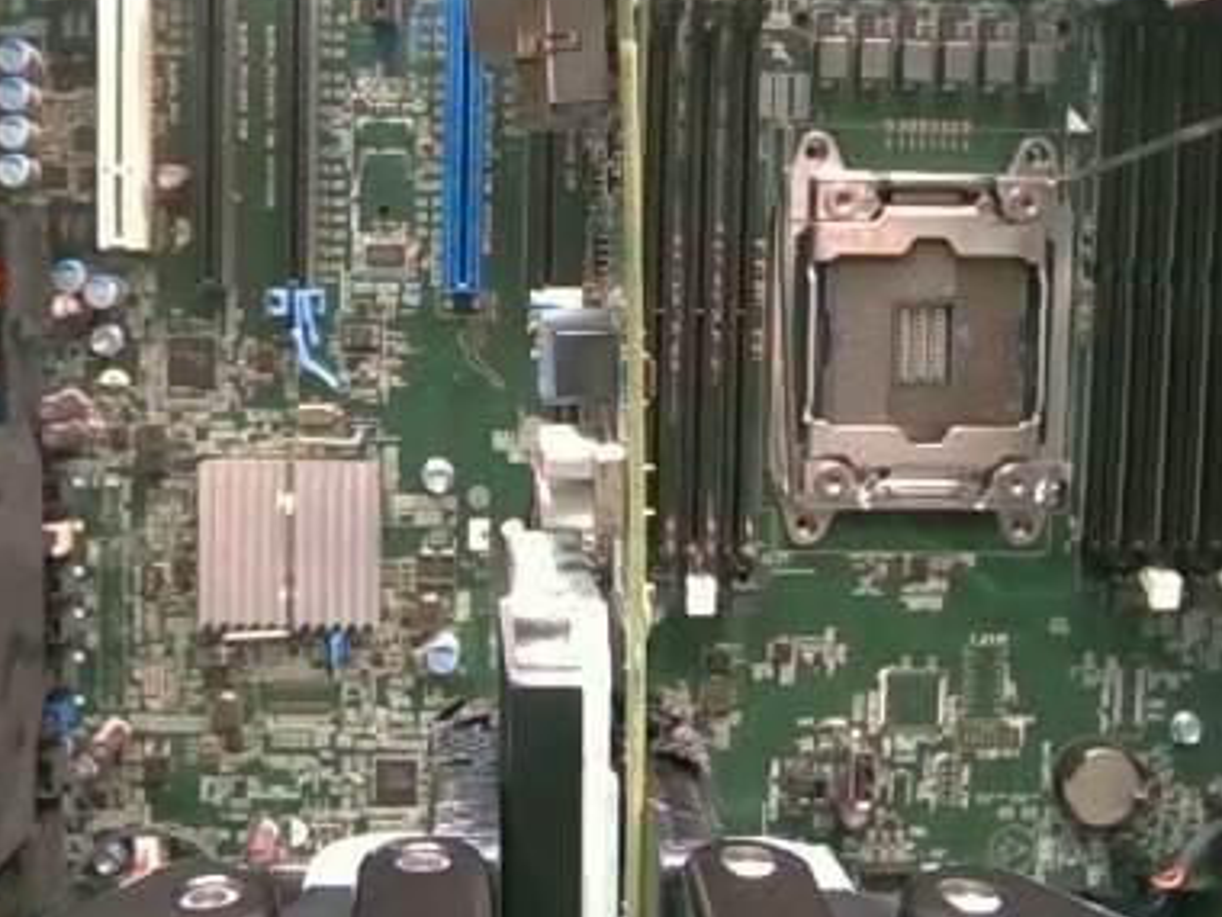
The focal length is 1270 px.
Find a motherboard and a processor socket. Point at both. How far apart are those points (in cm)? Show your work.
Motherboard: at (950, 448), depth ≈ 31.7 cm
Processor socket: at (924, 281), depth ≈ 31.5 cm
Offset across the image ≈ 4.2 cm
Depth offset = 31.7 − 31.5 = 0.2 cm
Total distance = √(offset across the image² + depth offset²) = √(4.2² + 0.2²) = 4.2 cm
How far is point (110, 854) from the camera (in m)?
0.322
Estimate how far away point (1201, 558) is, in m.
0.317
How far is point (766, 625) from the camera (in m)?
0.323
